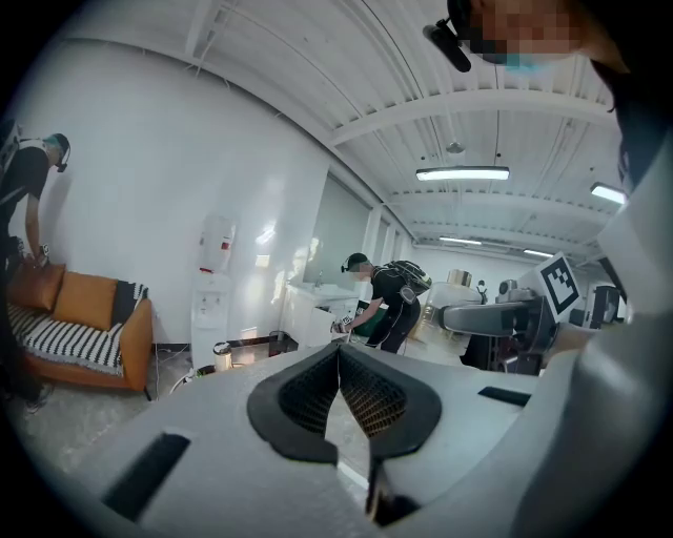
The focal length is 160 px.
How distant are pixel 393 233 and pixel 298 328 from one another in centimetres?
364.3

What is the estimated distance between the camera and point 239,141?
1.15 meters

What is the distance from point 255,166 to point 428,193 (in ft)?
10.14

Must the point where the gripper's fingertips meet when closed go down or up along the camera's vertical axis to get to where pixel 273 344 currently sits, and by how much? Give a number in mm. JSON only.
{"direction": "down", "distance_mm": 832}

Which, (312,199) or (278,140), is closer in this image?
(278,140)

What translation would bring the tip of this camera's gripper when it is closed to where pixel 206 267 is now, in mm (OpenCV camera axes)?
(-1038, -47, 927)

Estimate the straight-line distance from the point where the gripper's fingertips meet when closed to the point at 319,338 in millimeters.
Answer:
1640

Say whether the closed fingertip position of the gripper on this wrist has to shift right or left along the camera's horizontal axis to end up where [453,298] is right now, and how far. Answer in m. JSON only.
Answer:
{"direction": "right", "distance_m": 0.119}

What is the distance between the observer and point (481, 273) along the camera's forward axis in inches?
148.98

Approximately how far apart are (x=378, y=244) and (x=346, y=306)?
2.27 meters

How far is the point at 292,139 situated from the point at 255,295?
6.253ft

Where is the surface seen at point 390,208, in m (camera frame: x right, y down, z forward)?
(1.285, -1.411, 3.603)

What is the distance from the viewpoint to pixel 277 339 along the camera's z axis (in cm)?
177.8

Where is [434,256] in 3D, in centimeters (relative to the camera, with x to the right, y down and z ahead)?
(313.1, -31.2, 462.9)

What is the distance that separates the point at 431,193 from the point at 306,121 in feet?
8.59

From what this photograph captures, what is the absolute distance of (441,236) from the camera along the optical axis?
14.149 ft

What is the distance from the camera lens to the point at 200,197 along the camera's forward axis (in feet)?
3.43

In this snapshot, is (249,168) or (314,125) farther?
(314,125)

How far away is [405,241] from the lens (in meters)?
4.76

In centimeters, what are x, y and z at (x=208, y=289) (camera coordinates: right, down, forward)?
(-98.4, 17.6, 100.6)

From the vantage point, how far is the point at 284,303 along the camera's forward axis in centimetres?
187.6

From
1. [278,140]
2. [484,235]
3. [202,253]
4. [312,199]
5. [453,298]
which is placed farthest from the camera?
[484,235]

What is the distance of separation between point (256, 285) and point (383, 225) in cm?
343.0

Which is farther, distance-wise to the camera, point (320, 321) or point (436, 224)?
point (436, 224)

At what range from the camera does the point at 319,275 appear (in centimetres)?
240.7

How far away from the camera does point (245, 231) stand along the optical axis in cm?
143.1

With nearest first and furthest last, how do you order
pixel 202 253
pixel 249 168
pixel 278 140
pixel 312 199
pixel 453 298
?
pixel 453 298 → pixel 202 253 → pixel 249 168 → pixel 278 140 → pixel 312 199
